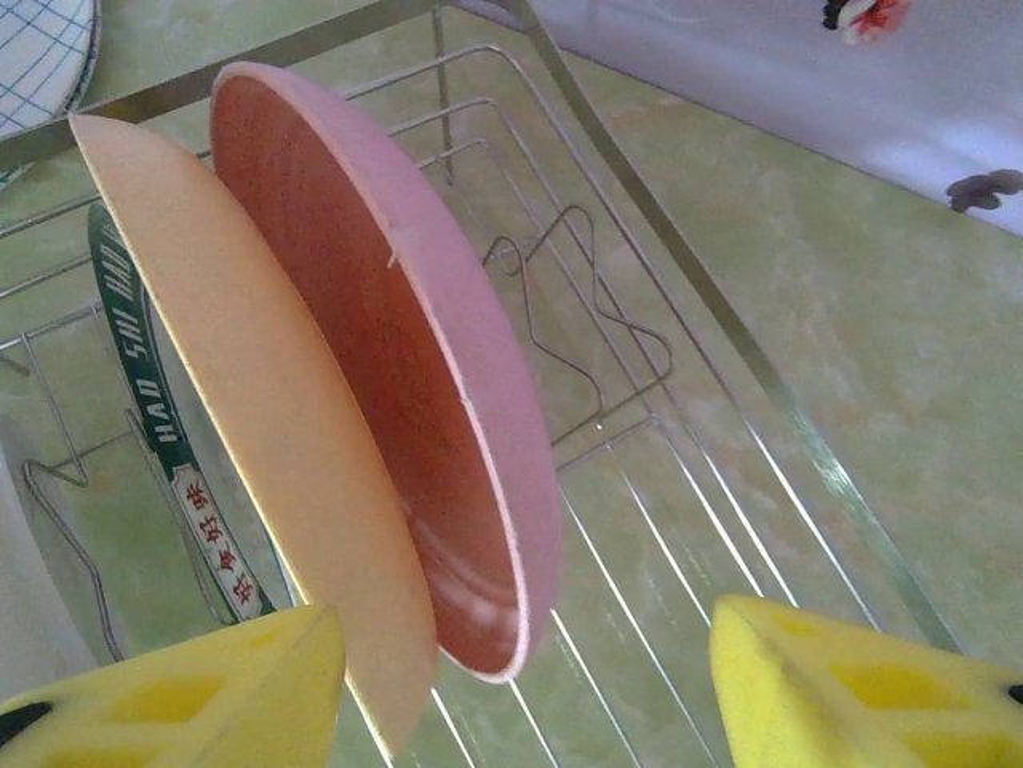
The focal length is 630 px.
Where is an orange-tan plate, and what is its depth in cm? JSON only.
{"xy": [240, 352], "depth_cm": 11.1}
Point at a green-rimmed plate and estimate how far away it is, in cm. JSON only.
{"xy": [160, 432], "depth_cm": 26.9}
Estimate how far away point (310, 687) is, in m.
0.08
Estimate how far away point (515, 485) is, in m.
0.13
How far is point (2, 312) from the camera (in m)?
0.30
